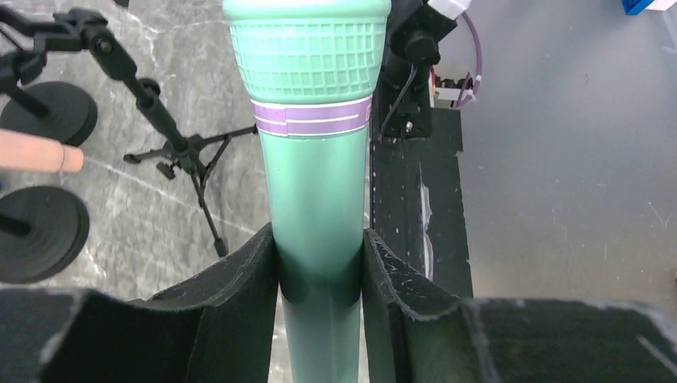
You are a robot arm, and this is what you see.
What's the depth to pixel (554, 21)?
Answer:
564 mm
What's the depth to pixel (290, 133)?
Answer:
95 mm
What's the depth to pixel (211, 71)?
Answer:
492 mm
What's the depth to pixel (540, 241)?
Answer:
427 mm
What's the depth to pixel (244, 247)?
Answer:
114 mm
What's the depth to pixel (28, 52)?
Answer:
175 mm
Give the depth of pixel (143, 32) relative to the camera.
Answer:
510 mm
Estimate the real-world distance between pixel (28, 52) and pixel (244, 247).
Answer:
168 mm
